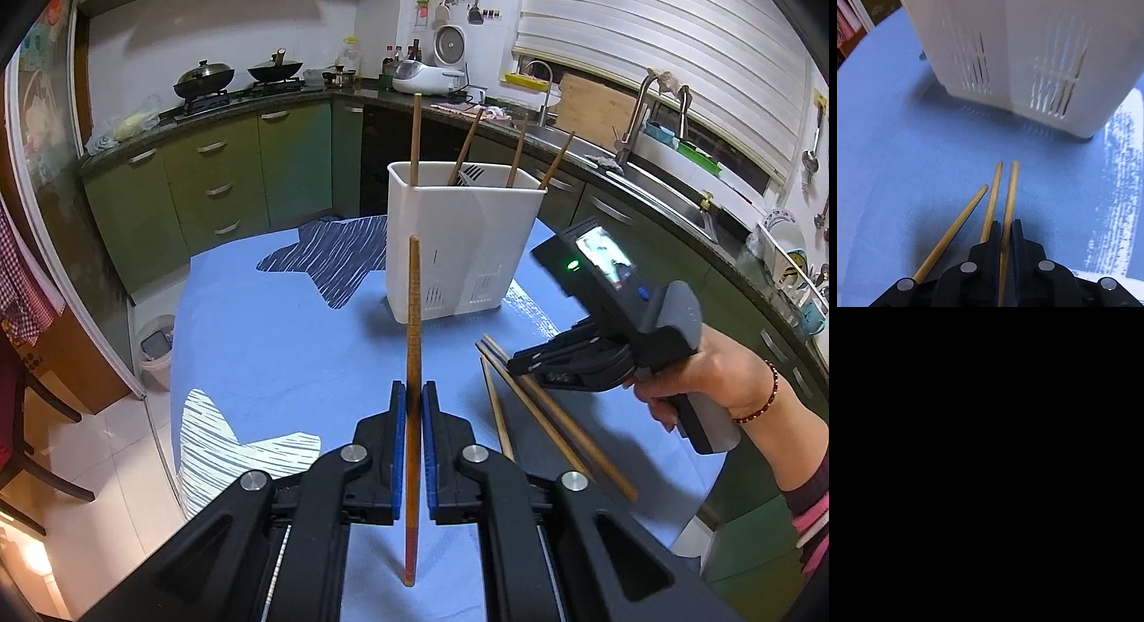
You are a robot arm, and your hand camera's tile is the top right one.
Is the white holder at x=1037, y=46 nearer the camera than the paler chopstick at x=1009, y=199 is? Write 1 for yes and 0 for no. -> 1
Is the spot at x=1086, y=95 nearer the camera than the spot at x=1138, y=189 is? Write 1 for yes and 0 for no. -> 1
Is the spot at x=1138, y=107 nearer the camera than the spot at x=1069, y=71 is? Write 1 for yes and 0 for no. -> 0
Is the spot at x=1102, y=87 nearer the camera than the spot at x=865, y=204 is? Write 1 for yes and 0 for no. -> 1
In this picture, how far from the camera is the spot at x=1108, y=190? -> 12.2 cm
